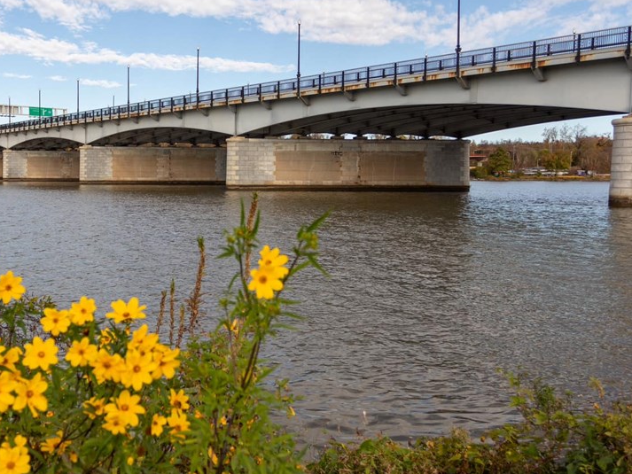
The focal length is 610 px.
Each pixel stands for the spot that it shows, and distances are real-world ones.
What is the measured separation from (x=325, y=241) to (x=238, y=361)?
18.9m

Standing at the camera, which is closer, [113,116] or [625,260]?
[625,260]

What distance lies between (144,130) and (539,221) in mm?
41529

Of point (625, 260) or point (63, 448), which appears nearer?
point (63, 448)

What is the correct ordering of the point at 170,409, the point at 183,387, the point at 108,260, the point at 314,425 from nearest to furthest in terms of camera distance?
the point at 170,409
the point at 183,387
the point at 314,425
the point at 108,260

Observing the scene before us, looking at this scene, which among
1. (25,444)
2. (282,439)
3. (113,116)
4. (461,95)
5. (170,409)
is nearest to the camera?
(25,444)

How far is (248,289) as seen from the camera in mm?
2105

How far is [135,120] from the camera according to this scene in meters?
59.0

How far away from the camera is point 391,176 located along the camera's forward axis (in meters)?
57.0

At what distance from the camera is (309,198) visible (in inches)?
1796

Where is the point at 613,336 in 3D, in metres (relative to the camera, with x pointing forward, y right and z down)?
(10.51, 4.61, 1.54)

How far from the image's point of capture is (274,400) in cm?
231

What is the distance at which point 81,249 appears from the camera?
711 inches

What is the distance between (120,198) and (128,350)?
1742 inches

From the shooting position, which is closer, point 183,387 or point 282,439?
point 282,439

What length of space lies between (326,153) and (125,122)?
21556 millimetres

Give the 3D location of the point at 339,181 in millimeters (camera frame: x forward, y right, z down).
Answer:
(55424, 1863, -5068)

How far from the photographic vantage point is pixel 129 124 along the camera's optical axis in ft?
195

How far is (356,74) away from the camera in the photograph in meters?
41.9

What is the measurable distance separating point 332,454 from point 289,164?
163 ft

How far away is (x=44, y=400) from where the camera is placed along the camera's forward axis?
76.5 inches

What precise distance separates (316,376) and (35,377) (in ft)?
19.8

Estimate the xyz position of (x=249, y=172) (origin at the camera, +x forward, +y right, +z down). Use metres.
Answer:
(52.55, -5.90, -5.66)
